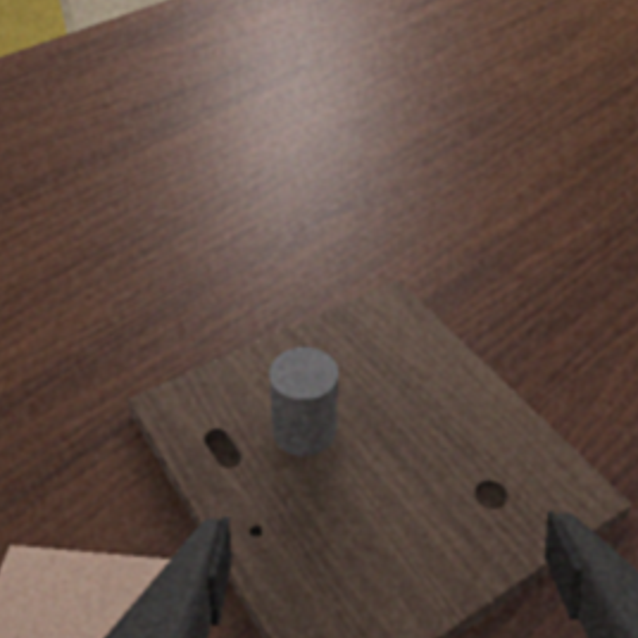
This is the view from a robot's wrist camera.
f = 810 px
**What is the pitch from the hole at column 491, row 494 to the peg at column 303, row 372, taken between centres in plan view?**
7 cm

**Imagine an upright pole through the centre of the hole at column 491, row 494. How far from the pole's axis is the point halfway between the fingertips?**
7 cm

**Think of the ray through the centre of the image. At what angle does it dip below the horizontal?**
45 deg

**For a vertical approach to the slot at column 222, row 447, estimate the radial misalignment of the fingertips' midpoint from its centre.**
9 cm

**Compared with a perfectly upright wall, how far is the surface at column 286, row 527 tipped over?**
90 deg

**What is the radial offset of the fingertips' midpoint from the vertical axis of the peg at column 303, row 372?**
8 cm

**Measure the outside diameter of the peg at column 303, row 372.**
2 cm

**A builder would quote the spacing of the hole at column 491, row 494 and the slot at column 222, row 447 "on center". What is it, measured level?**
9 cm

